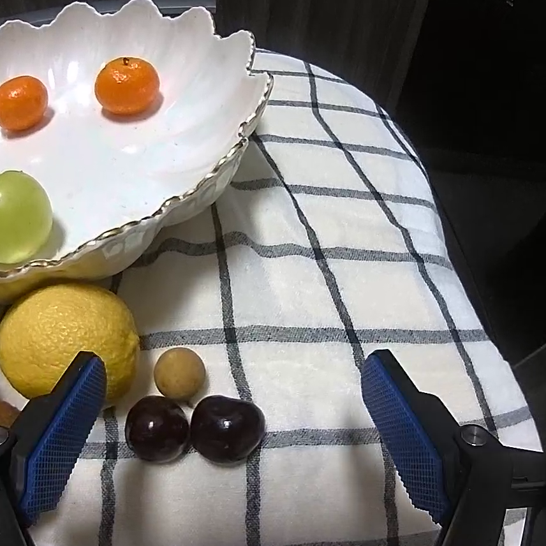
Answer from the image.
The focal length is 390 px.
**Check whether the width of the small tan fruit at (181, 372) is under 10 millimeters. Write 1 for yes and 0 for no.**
0

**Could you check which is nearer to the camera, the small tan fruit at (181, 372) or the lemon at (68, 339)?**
The lemon.

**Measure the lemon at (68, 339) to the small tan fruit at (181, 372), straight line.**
4.9 centimeters.

